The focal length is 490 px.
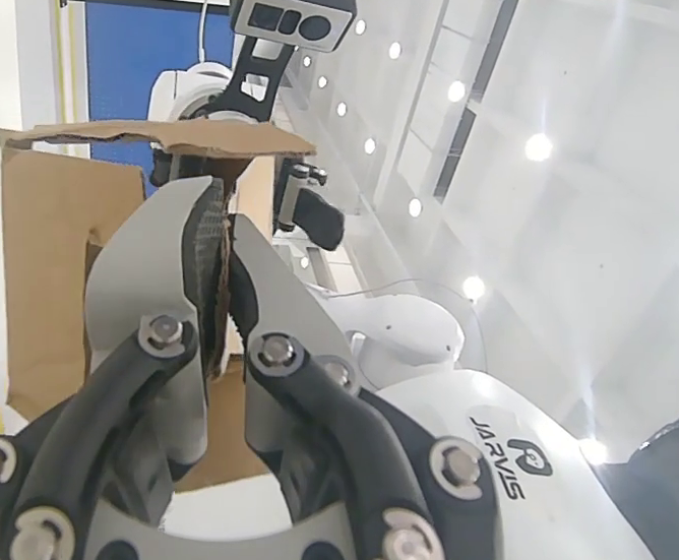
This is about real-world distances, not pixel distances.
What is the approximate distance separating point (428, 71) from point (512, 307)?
3273 mm

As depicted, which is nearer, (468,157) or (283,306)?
(283,306)

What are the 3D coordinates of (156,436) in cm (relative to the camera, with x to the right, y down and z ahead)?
(-3.4, 2.9, 8.8)

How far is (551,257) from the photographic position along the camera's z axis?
534.8 cm

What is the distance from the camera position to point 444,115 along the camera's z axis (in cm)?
646.4

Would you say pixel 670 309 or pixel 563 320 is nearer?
pixel 670 309

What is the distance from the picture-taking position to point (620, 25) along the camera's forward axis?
4625 mm

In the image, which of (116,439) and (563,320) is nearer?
(116,439)

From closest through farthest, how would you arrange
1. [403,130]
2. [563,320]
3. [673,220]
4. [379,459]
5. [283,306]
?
[379,459]
[283,306]
[673,220]
[563,320]
[403,130]

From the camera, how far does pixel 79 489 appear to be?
62 millimetres

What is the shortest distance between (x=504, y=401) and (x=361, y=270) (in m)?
6.763

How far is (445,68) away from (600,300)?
340.2cm

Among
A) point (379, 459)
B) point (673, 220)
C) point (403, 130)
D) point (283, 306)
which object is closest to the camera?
point (379, 459)

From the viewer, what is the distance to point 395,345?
2.032ft

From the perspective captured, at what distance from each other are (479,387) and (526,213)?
5.458 metres

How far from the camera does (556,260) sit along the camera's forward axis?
5.293m

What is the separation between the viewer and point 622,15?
460.1cm

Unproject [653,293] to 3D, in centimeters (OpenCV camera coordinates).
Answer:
(254.8, 9.1, 457.1)

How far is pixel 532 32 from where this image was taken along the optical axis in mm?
5392

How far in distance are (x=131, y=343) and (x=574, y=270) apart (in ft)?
18.156

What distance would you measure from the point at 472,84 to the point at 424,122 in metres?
0.806

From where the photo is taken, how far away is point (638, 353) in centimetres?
466.7

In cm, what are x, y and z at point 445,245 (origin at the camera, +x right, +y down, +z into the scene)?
(132.6, -45.3, 661.3)
